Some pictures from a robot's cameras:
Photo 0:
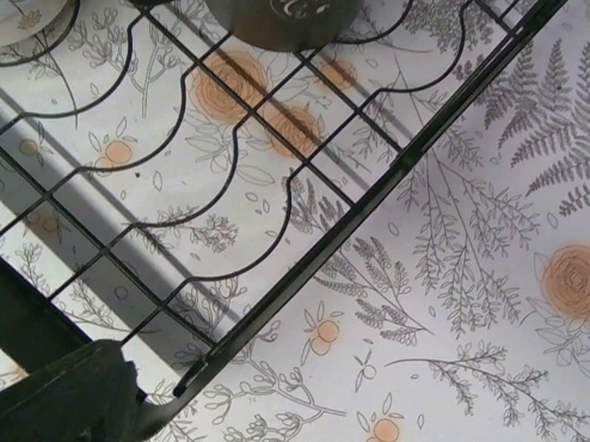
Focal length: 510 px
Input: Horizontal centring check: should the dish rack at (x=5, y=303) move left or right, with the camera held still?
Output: right
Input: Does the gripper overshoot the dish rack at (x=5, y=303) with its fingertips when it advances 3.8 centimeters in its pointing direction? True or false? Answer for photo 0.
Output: false
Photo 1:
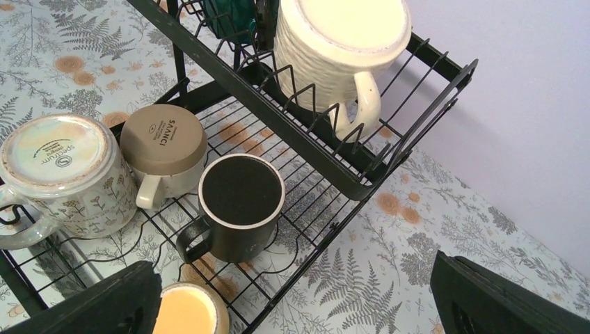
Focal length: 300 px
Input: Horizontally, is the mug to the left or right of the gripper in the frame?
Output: left
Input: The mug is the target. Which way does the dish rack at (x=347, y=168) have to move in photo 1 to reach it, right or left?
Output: left
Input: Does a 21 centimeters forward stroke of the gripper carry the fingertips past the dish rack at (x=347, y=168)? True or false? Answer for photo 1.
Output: true
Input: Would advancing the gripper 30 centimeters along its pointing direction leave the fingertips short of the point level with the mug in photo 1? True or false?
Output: false
